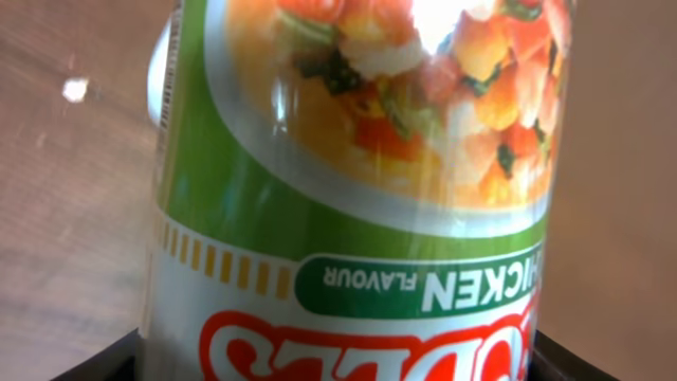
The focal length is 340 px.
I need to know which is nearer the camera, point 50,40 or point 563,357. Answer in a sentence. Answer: Of point 563,357 and point 50,40, the one nearer the lens is point 563,357.
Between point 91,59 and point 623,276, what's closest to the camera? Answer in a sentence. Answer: Weighing point 91,59 against point 623,276 for camera distance, the nearer is point 91,59.
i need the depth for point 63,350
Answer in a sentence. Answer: The estimated depth of point 63,350 from the camera is 189mm.
